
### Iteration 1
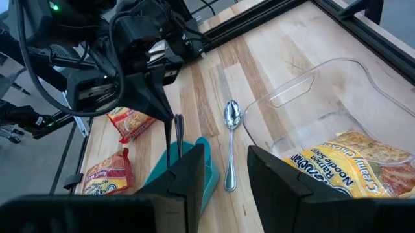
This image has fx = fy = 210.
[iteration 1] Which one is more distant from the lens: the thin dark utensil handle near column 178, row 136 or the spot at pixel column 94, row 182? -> the spot at pixel column 94, row 182
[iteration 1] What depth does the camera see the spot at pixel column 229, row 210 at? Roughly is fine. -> about 34 cm

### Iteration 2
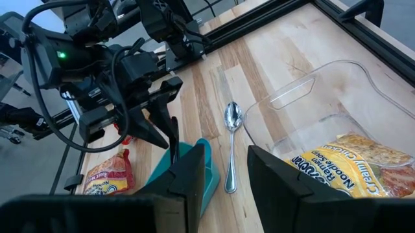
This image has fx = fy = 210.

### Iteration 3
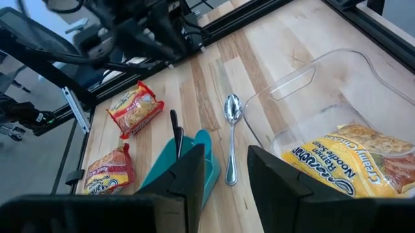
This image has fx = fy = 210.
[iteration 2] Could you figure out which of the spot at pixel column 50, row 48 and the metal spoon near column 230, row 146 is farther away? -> the metal spoon near column 230, row 146

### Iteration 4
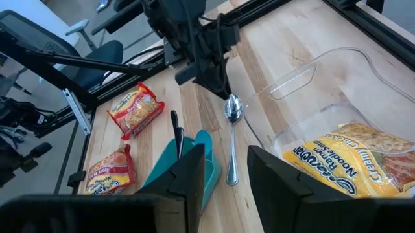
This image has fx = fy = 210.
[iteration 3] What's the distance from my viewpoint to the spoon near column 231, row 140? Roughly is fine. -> about 40 cm
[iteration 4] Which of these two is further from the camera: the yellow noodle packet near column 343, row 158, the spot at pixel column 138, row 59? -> the spot at pixel column 138, row 59
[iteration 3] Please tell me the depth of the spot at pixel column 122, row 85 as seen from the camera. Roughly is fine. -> about 67 cm
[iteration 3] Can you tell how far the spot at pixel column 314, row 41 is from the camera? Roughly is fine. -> about 44 cm
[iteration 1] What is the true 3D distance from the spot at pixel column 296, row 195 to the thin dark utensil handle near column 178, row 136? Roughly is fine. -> about 32 cm
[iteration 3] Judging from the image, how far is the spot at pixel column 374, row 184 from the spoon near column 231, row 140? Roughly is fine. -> about 23 cm
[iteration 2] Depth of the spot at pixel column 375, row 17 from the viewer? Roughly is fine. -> about 43 cm
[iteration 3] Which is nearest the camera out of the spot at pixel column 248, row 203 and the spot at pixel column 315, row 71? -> the spot at pixel column 248, row 203
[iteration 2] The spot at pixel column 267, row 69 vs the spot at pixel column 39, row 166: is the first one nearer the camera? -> yes
